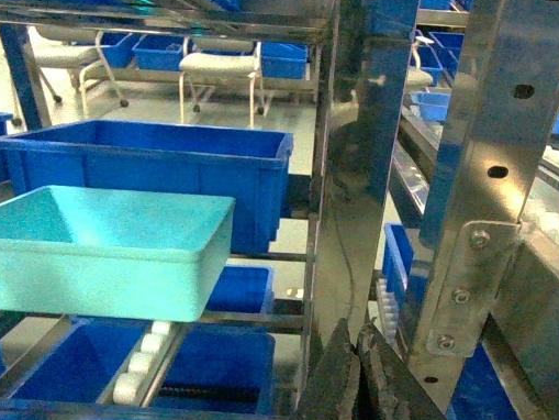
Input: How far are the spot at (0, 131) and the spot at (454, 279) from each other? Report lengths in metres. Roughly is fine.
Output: Just about 1.12 m.
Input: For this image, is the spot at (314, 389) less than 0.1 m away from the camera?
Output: Yep
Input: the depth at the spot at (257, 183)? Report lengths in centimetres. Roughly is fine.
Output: The spot at (257, 183) sits about 76 cm away.
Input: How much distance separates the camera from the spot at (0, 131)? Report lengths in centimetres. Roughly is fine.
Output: I'd say 109 cm.
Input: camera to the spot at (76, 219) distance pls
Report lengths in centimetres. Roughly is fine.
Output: About 76 cm.
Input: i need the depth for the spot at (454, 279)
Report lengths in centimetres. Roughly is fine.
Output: Somewhere near 31 cm.
